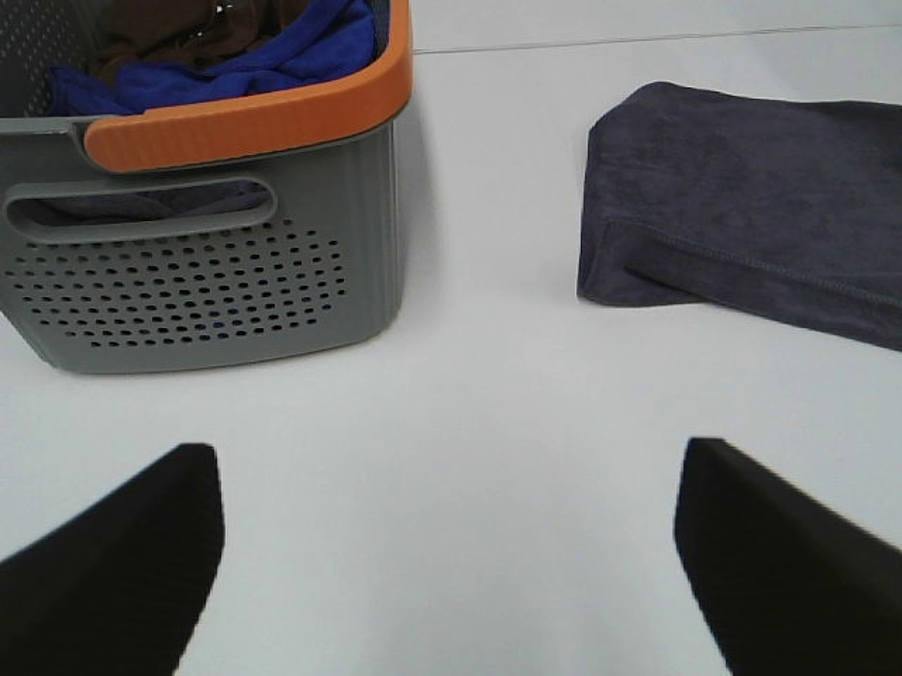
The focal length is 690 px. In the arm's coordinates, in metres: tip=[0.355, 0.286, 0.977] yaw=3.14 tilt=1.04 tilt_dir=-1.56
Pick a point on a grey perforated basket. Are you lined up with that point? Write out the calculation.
Grey perforated basket: pixel (292, 275)
Spot straight below the gripper: below the image
Gap right in the image ~ -0.084 m
Gap up in the image ~ 0.202 m
Image right, in the arm's axes = (cos(yaw), sin(yaw)) = (cos(3.14), sin(3.14)) = (-1.000, 0.002)
Image up, in the arm's axes = (-sin(yaw), cos(yaw)) = (-0.002, -1.000)
Move = gap right * image right + gap up * image up = -0.084 * (-1.000, 0.002) + 0.202 * (-0.002, -1.000) = (0.084, -0.202) m
Target = tip + move = (0.355, 0.286) + (0.084, -0.202) = (0.439, 0.084) m
Length of the move = sqrt(0.084**2 + (-0.202)**2) = 0.219 m
Lined up (within 0.02 m)? 0.219 >= 0.02, so no
